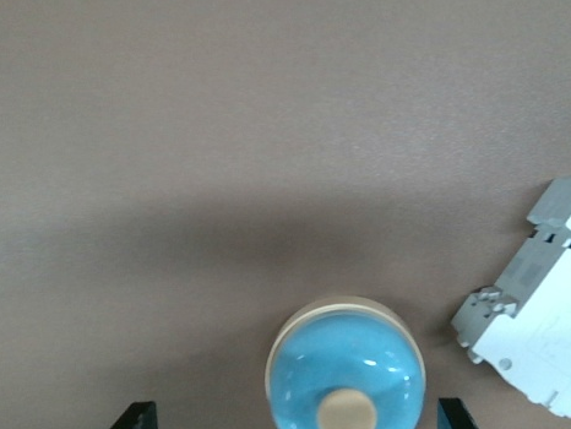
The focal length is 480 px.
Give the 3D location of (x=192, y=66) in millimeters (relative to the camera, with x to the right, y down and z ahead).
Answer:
(-36, -58, 194)

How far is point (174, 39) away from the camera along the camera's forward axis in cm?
19.5

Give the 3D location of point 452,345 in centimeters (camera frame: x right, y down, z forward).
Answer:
(6.9, 5.4, 18.8)

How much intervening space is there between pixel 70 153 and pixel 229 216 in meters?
0.070

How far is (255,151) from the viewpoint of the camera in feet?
0.634

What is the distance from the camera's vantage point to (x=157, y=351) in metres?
0.202

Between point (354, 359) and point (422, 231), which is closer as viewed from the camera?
point (354, 359)

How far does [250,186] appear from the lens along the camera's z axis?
194mm

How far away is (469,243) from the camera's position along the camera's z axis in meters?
0.184

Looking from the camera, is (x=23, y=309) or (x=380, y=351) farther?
(x=23, y=309)

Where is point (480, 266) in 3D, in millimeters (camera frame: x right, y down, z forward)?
(79, 21, 184)

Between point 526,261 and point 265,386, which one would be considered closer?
point 526,261

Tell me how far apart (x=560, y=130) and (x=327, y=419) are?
14.0cm

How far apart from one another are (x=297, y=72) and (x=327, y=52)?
1.4 cm

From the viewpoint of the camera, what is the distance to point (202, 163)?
0.643 ft

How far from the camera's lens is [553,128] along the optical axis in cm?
17.8

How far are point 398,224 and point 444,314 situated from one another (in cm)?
4.1

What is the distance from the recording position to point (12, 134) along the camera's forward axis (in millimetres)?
205

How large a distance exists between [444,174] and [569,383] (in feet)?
0.286

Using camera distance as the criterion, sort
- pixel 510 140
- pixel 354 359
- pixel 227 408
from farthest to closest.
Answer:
pixel 227 408, pixel 510 140, pixel 354 359

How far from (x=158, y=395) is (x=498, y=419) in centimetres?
14.4

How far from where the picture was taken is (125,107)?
199 millimetres

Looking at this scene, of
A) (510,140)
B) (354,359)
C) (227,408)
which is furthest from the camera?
(227,408)
